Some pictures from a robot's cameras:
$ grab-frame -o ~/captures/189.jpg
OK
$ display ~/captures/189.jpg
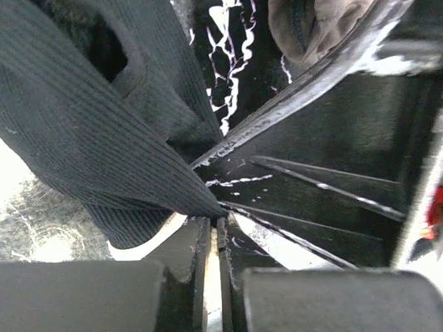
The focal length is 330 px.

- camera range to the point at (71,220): 14.6 centimetres
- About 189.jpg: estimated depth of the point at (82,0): 11.6 centimetres
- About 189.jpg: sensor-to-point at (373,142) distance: 9.0 centimetres
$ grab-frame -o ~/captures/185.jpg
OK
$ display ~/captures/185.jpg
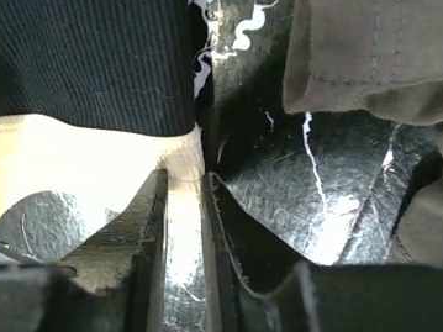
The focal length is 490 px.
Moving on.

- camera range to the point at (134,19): 11.6 centimetres
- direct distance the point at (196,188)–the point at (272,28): 5.7 centimetres
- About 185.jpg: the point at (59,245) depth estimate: 21.0 centimetres
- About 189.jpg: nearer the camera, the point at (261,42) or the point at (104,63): the point at (104,63)
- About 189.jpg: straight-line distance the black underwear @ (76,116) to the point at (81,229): 5.6 centimetres
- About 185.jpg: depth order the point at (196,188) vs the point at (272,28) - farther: the point at (196,188)
